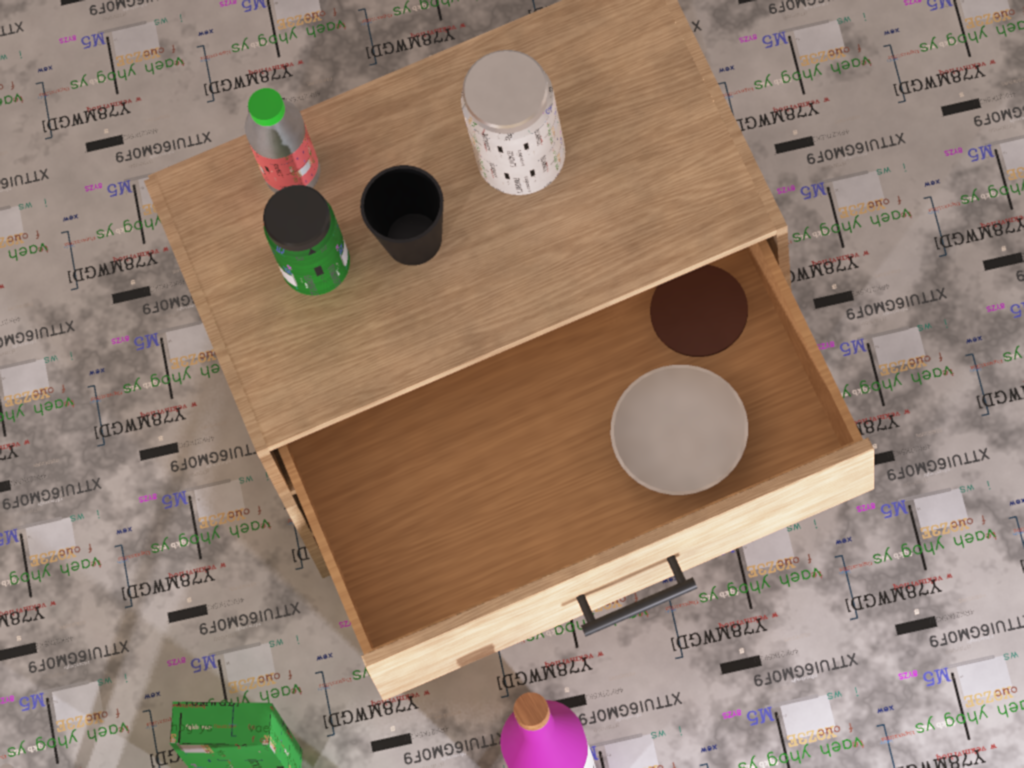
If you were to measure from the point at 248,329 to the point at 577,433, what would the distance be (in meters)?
0.312

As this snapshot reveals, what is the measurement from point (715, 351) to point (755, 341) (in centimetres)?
3.8

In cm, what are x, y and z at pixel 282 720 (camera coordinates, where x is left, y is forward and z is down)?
(21.2, 322.5, 31.0)

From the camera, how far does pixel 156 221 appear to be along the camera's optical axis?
11.607ft

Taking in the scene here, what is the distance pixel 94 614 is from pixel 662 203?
740 millimetres

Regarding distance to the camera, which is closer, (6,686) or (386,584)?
(386,584)

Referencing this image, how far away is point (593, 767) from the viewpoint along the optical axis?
3.218 meters

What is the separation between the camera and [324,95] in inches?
140.42

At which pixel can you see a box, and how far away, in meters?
(232,736), 3.160 meters

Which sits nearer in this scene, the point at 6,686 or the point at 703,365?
the point at 703,365

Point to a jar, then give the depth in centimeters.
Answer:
[306, 240], 296.5 centimeters

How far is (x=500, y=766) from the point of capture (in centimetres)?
331.4

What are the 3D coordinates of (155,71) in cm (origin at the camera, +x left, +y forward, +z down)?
(36.6, 359.5, -32.1)

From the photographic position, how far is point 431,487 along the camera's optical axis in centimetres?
313.4

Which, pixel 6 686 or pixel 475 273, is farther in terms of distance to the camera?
pixel 6 686

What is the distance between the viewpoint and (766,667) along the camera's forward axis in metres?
3.321

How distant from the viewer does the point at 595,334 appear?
316.8 centimetres

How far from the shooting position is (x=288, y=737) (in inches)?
128.26

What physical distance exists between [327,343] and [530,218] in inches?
8.27
